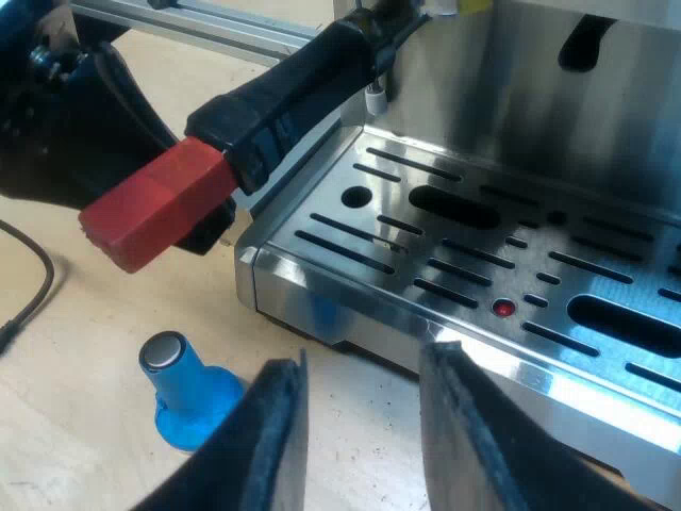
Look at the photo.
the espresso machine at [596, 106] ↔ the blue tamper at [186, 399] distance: 25.7 centimetres
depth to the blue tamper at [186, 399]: 33.8 centimetres
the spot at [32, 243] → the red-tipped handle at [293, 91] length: 31.7 centimetres
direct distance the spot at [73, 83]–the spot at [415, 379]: 24.0 centimetres
